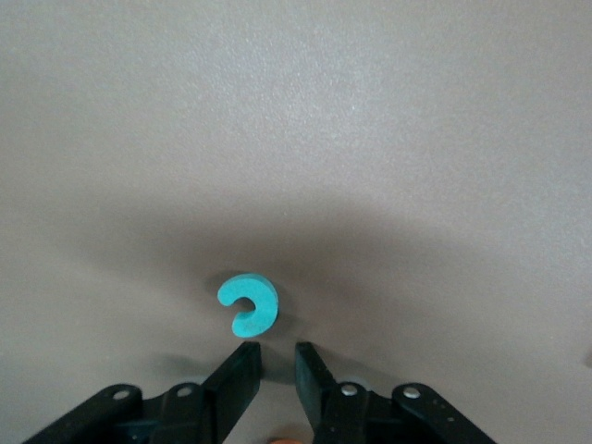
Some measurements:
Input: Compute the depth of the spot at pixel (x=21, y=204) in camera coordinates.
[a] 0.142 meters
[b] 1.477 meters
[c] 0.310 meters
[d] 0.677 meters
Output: [a]
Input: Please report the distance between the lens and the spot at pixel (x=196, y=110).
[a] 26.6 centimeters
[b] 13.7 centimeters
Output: [b]
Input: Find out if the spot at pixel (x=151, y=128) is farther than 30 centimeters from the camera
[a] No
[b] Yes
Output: [a]
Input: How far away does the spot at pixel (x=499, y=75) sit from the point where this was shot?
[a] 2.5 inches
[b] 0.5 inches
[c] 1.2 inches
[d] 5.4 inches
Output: [d]
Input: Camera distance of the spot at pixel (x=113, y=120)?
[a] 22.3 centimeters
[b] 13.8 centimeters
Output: [b]
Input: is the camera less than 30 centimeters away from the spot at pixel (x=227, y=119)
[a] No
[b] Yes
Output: [b]
